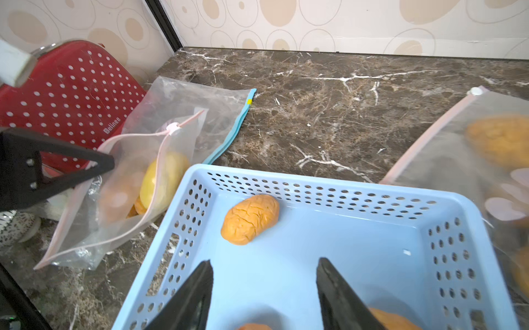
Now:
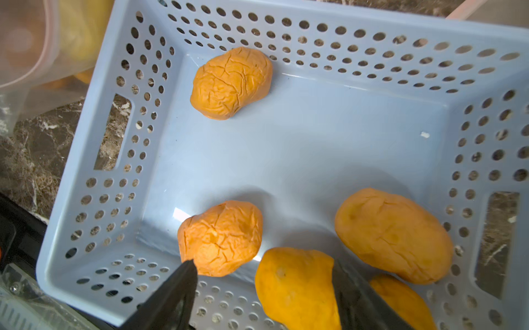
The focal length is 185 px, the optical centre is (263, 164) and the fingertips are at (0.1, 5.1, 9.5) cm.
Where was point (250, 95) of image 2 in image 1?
[264, 227]
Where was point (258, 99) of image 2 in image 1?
[270, 227]
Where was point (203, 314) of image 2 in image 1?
out of view
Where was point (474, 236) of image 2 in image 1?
out of view
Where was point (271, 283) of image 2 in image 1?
out of view
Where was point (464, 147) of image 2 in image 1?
[438, 265]
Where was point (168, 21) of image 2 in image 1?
[211, 180]
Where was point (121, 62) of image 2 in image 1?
[180, 211]
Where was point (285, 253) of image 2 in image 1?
out of view
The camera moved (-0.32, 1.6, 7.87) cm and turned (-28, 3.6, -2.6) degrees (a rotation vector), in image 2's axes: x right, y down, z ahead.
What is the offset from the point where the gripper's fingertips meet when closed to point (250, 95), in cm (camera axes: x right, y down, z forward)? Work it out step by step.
Match in image 1: (264, 227)
Lens distortion: small, but non-square pixels can throw off triangulation
Depth: about 18.4 cm
Right of the camera: about -1.3 cm
Down from the camera: about -6.3 cm
Offset = (right, down, depth) - fingertips = (-1.3, -6.3, 18.4) - (0.1, 5.1, 9.5) = (-1.4, -11.4, 8.9) cm
If I closed now, would that point be between the fingertips? no
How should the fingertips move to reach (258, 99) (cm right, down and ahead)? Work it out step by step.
Match in image 1: (270, 227)
Lens distortion: small, but non-square pixels can throw off triangulation
Depth: about 20.4 cm
Right of the camera: about -0.6 cm
Down from the camera: about -6.7 cm
Offset = (right, down, depth) - fingertips = (-0.6, -6.7, 20.4) - (0.1, 5.1, 9.5) = (-0.7, -11.8, 10.9) cm
If I closed now, would that point be between the fingertips? no
